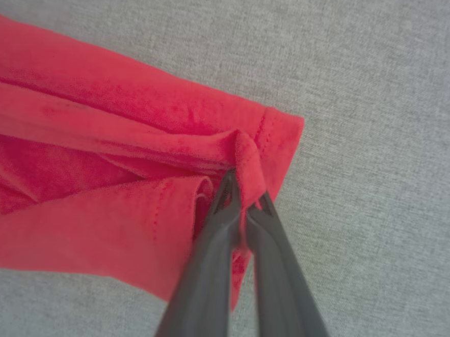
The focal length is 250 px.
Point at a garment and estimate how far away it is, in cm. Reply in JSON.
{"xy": [75, 149], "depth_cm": 11.8}
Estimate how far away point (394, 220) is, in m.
0.126
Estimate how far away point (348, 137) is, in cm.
12.5
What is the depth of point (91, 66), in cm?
11.2
